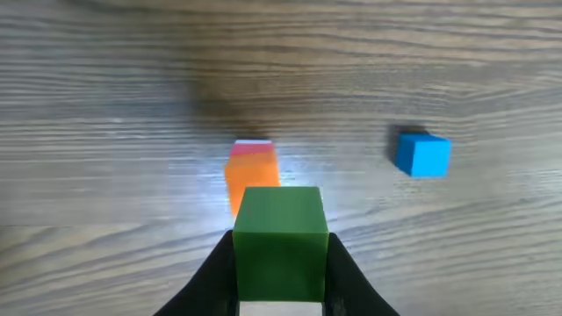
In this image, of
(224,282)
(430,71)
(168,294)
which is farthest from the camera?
(168,294)

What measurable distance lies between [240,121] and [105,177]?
0.362 ft

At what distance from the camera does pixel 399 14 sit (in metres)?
0.201

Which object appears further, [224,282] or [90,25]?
[90,25]

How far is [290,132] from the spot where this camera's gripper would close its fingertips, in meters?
0.127

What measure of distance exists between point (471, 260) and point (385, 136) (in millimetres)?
144

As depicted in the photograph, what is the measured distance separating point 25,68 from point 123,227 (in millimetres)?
129

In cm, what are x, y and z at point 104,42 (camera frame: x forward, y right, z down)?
(19.3, -11.8, -8.0)

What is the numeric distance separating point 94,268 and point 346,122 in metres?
0.233

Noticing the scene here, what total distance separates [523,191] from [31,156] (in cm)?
38.9

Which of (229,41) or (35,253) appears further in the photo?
(35,253)

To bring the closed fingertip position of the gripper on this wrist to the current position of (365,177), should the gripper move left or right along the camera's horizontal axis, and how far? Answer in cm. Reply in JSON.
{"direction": "right", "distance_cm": 6.8}

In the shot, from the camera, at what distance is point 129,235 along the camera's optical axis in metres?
0.228

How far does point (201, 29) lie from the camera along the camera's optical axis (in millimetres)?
195

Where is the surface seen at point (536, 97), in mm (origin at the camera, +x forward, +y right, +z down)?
(221, 198, -49)

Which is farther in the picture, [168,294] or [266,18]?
[168,294]

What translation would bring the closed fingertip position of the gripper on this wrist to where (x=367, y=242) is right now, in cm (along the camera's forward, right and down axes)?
(14.3, 7.4, 3.9)

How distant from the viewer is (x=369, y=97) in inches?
8.36

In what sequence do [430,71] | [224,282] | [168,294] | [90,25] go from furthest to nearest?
1. [168,294]
2. [430,71]
3. [90,25]
4. [224,282]

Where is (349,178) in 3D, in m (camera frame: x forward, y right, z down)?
(0.227, 0.055, 0.014)

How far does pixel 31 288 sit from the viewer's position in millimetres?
235

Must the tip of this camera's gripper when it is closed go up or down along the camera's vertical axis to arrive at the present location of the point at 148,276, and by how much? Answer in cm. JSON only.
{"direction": "down", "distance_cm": 6.5}

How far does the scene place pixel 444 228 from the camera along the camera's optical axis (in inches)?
9.62

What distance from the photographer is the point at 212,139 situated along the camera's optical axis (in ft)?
0.699

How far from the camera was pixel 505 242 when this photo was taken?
0.826 feet

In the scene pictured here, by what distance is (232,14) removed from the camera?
0.194m

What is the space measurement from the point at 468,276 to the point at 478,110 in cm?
15.1
